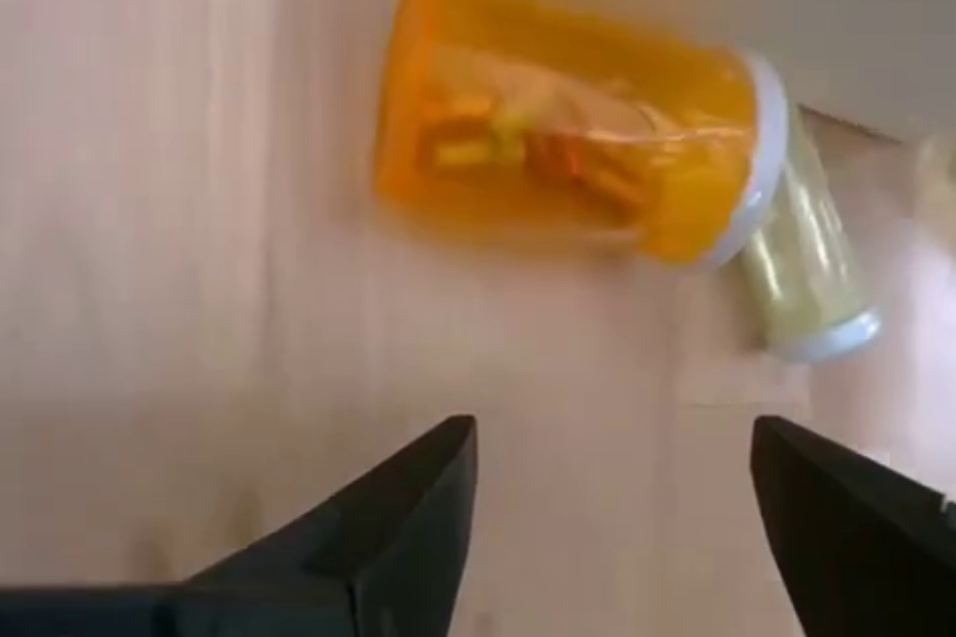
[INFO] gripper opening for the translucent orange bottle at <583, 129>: 4.4cm.
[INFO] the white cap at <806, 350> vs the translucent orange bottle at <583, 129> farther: The white cap.
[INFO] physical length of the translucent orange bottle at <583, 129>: 7.7cm.
